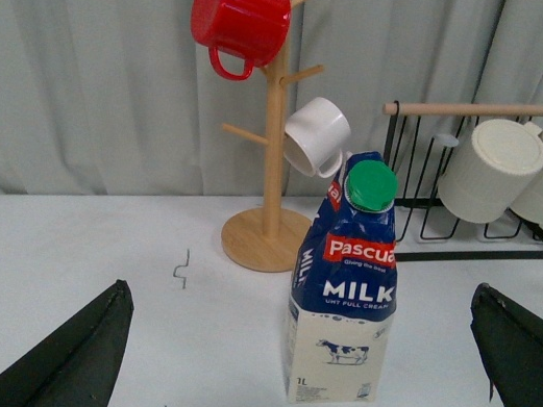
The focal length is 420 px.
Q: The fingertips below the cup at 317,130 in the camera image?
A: Yes
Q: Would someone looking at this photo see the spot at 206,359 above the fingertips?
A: No
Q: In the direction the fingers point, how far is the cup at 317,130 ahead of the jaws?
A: 360 mm
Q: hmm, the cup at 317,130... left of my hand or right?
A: Right
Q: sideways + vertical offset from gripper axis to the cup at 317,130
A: 59 mm right, 95 mm down
